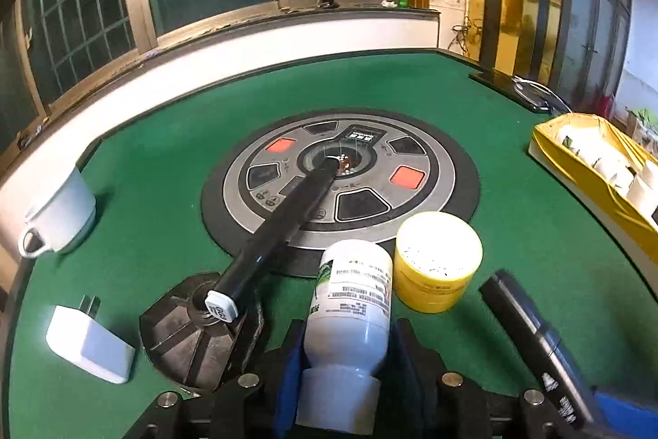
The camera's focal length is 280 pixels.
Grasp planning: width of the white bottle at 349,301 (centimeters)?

approx. 3.1cm

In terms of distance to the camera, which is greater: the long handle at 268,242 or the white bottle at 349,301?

the long handle

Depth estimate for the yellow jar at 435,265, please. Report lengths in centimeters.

approx. 11.1cm

